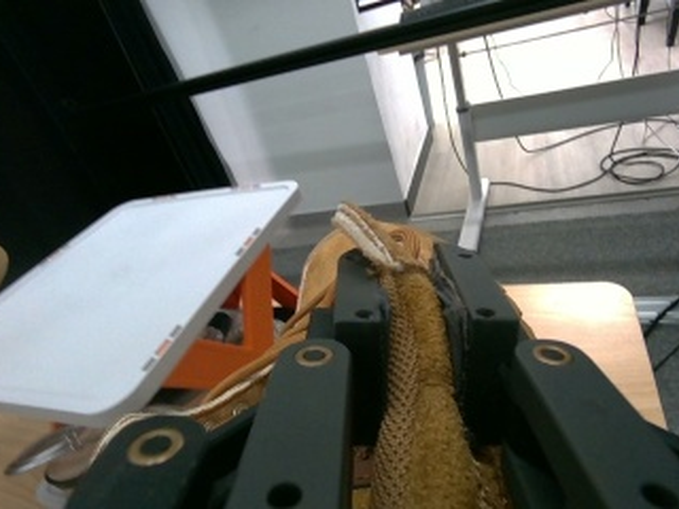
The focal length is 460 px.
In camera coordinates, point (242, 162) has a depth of 2.0 m.
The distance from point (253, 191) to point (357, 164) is 1.4 m.
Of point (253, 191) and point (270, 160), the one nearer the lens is point (253, 191).
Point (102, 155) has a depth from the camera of 1.5 m.
